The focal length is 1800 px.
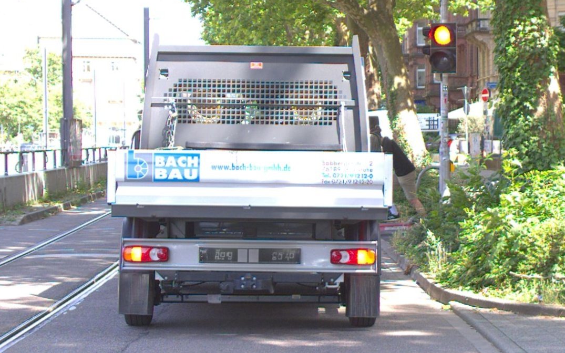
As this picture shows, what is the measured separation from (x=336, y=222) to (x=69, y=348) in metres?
2.12

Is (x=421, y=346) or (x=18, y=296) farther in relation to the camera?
(x=18, y=296)

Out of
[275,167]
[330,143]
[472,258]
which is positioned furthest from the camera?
[472,258]

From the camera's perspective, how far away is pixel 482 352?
42.2 feet

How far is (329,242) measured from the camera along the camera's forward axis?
565 inches

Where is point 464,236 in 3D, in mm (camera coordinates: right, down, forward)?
(2056, 670, 20270)

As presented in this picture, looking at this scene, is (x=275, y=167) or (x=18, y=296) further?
(x=18, y=296)

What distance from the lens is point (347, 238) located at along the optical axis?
1371 centimetres

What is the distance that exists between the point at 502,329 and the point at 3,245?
12.3 meters

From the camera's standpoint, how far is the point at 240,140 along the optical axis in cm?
1542

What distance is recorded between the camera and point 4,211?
30.6 metres

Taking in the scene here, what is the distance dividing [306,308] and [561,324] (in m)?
2.07

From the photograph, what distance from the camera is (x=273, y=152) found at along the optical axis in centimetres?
1490

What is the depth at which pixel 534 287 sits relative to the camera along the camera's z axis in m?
15.7

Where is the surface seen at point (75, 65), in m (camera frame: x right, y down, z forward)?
(-5.16, -2.74, 44.86)

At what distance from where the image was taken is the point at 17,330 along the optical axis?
46.7 feet

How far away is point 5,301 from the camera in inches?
651

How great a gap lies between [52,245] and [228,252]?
12500 millimetres

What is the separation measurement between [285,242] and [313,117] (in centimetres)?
109

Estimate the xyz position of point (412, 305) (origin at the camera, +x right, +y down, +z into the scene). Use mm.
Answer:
(1186, 1177, 16437)

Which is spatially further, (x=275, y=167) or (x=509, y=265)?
(x=509, y=265)

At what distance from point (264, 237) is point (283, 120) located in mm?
1025

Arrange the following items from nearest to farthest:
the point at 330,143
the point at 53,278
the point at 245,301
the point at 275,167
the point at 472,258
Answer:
the point at 275,167 → the point at 245,301 → the point at 330,143 → the point at 472,258 → the point at 53,278
